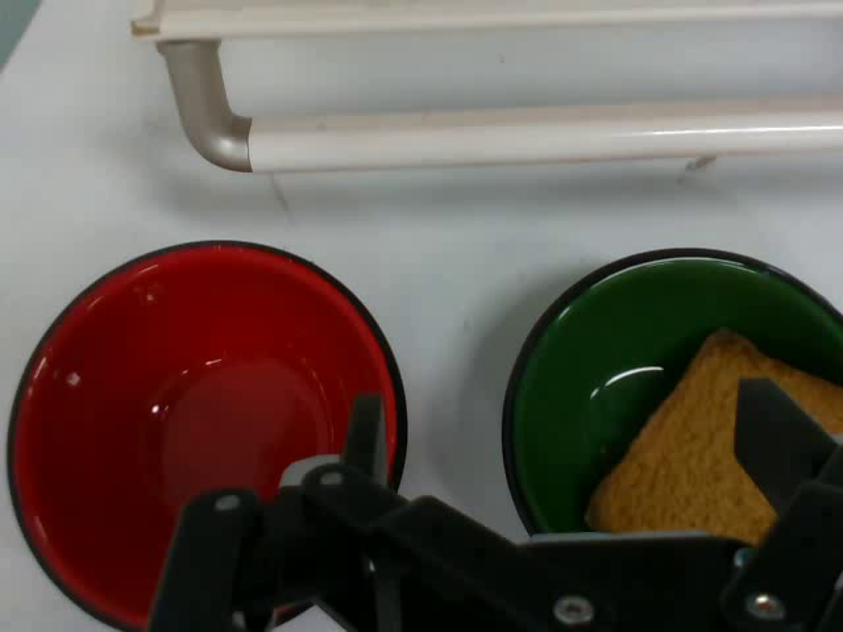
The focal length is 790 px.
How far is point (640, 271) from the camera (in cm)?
30.9
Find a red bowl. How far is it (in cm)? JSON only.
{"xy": [208, 365], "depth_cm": 35.4}
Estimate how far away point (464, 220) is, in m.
0.382
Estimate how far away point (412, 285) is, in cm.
37.4
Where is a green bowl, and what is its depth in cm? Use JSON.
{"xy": [610, 349], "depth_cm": 33.7}
